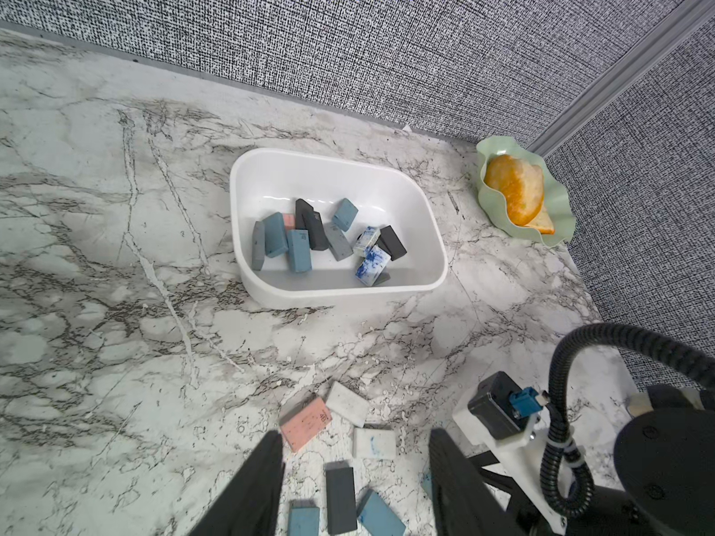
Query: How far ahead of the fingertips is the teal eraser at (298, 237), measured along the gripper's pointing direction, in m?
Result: About 0.246 metres, forward only.
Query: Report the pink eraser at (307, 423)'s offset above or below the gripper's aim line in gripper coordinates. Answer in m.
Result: It's 0.149 metres down in the gripper's frame.
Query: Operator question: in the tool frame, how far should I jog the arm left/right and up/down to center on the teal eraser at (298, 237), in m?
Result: The gripper should go 0.057 metres to the left and 0.028 metres down.
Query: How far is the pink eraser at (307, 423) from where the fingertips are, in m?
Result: approx 0.198 metres
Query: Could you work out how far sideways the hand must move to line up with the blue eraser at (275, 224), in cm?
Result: About 8.4 centimetres to the left, I think.
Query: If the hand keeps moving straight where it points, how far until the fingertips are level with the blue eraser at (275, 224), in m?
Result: 0.255 metres more.
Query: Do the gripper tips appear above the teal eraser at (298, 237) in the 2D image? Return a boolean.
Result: False.
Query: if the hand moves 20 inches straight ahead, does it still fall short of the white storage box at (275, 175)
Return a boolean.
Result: False
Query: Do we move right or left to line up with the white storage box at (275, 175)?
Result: Easy: left.
